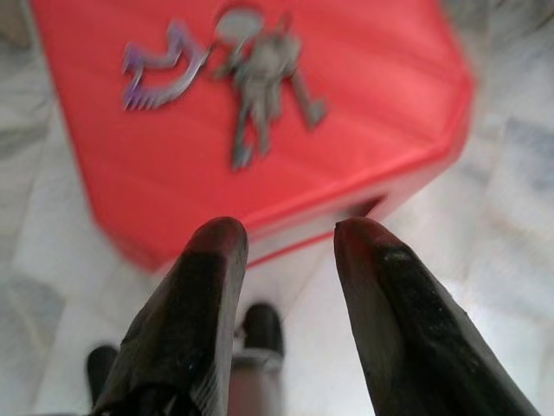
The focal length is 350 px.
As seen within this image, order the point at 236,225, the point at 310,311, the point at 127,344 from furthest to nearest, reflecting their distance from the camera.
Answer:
the point at 310,311 → the point at 236,225 → the point at 127,344

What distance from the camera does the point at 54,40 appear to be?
0.231 meters

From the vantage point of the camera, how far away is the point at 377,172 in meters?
0.215

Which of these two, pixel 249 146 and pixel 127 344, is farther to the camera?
pixel 249 146

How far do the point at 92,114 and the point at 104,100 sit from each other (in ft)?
0.038

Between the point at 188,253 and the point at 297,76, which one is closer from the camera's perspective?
the point at 188,253

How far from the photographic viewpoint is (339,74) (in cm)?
22.3

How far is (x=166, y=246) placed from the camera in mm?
212

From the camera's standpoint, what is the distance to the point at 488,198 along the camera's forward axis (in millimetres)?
653

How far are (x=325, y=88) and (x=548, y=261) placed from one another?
0.650 meters

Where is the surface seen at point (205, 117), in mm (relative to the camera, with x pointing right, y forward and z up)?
(-44, 218, 54)

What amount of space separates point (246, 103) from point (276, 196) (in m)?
0.058

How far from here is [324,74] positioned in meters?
0.223

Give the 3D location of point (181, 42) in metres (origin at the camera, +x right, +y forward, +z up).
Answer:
(-0.061, 0.226, 0.105)

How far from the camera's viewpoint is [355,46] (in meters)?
0.226

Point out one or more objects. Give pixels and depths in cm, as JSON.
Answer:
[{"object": "red stool", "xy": [381, 105], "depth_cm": 22.0}]

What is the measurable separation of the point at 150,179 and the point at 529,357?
720mm

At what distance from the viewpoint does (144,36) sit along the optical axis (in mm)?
228
